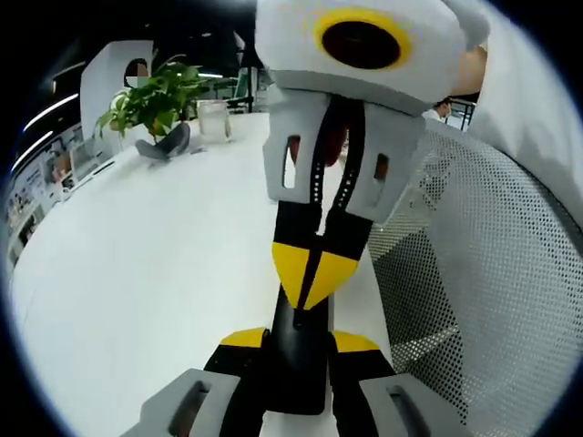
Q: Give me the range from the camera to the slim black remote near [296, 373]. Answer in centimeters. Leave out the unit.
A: 8.5
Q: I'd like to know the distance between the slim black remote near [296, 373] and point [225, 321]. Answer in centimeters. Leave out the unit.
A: 7.1
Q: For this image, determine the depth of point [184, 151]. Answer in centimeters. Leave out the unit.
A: 44.4
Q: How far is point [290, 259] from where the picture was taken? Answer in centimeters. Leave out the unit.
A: 10.2
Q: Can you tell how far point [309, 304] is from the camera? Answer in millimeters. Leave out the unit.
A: 112
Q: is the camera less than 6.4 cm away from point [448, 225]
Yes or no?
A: No.
